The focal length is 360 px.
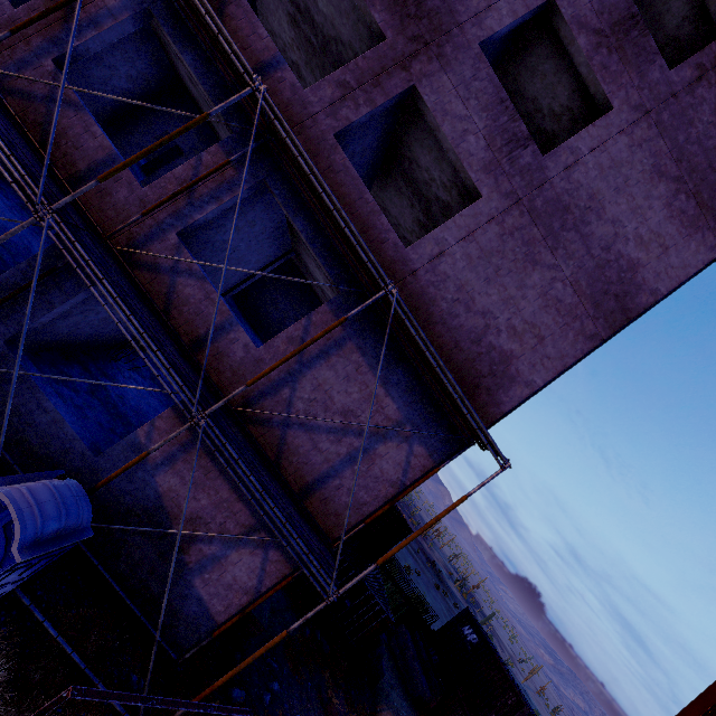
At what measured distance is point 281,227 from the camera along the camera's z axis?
12.3m

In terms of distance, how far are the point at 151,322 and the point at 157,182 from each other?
3110 mm

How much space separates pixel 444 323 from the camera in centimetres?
830

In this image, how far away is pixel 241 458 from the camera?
21.1 ft

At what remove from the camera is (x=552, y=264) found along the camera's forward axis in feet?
28.1

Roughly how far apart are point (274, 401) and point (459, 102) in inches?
312

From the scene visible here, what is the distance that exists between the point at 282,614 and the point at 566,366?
1286 cm

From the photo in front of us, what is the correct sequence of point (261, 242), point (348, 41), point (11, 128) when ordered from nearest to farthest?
point (11, 128), point (348, 41), point (261, 242)

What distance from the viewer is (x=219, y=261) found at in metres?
11.6

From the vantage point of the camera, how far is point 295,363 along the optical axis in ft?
26.0

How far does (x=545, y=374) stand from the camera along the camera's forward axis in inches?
341

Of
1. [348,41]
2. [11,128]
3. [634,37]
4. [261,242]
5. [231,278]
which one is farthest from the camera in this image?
[231,278]

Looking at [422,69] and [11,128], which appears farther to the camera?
[422,69]

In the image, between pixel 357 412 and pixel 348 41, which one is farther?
pixel 348 41

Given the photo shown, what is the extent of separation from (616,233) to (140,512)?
1272 centimetres

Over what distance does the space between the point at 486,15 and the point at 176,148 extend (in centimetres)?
1628

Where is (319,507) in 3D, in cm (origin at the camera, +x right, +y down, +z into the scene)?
(-87, 338, 809)

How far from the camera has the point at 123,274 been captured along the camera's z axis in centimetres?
691

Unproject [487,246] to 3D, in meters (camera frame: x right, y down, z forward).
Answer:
(3.02, -2.60, 8.36)

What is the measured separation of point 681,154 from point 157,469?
1445cm

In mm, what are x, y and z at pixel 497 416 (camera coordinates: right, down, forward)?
(3328, 1404, 8555)

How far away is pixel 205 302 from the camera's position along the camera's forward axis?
762 centimetres
